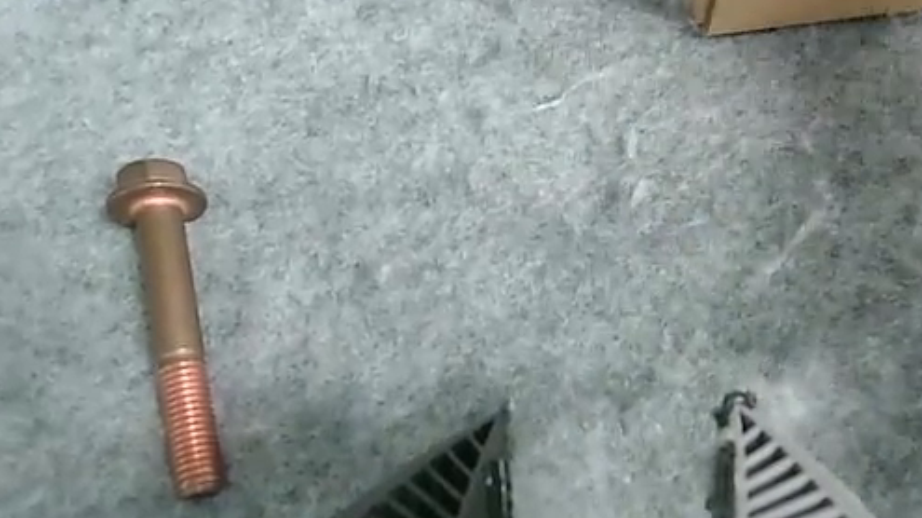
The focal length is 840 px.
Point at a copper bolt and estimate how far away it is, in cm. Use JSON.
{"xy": [155, 200], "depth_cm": 18.4}
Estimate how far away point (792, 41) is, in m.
0.217
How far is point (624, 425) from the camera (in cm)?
17.5
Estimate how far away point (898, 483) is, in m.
0.170
